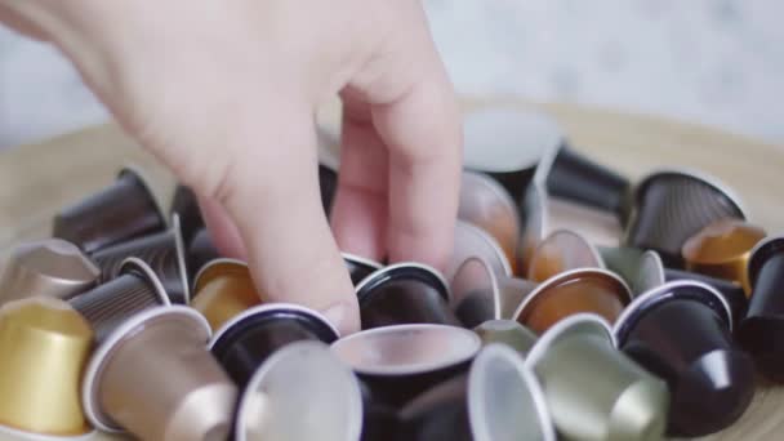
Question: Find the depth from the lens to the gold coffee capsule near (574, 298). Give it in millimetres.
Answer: 442 millimetres

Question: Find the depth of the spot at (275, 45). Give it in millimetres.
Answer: 379 millimetres

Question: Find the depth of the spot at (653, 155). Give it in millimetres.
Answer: 590 millimetres

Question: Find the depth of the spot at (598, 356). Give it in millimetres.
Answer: 401 millimetres

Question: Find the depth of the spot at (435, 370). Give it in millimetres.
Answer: 399 millimetres

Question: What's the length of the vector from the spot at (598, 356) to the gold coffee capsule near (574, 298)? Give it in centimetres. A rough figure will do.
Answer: 4 centimetres

